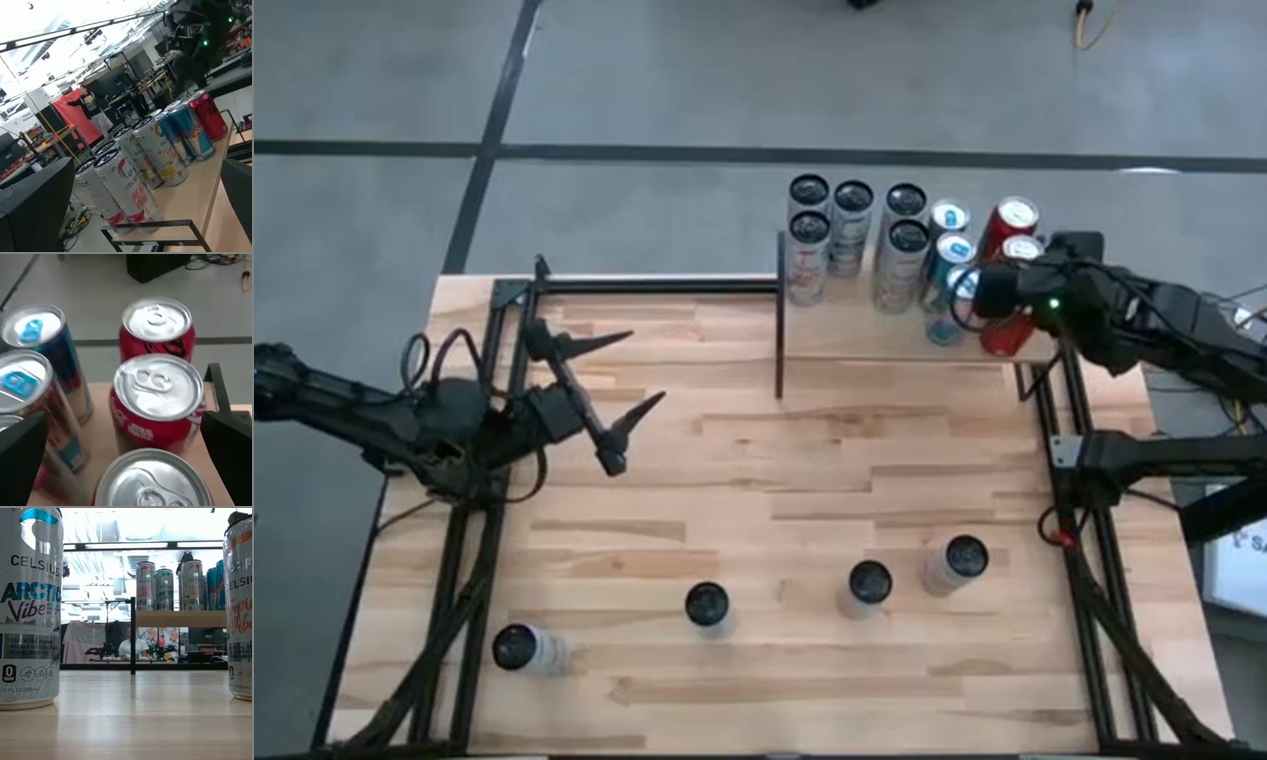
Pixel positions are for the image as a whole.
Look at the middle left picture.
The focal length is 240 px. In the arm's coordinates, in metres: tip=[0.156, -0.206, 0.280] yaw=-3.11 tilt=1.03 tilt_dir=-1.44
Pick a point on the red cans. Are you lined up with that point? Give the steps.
Red cans: at (156, 392)
Where the gripper would land if lowered vertically: (135, 448)
Offset right in the image ≈ 0.015 m
Offset up in the image ≈ 0.031 m
Image right, in the arm's axes = (cos(yaw), sin(yaw)) = (cos(-3.11), sin(-3.11)) = (-1.000, -0.032)
Image up, in the arm's axes = (-sin(yaw), cos(yaw)) = (0.032, -1.000)
Move = offset right × image right + offset up × image up = 0.015 × (-1.000, -0.032) + 0.031 × (0.032, -1.000) = (-0.014, -0.031) m
Target = tip + move = (0.156, -0.206) + (-0.014, -0.031) = (0.142, -0.237) m
Distance to move = √((-0.014)² + (-0.031)²) = 0.034 m
Lined up (within 0.02 m)? 0.034 ≥ 0.02, so no
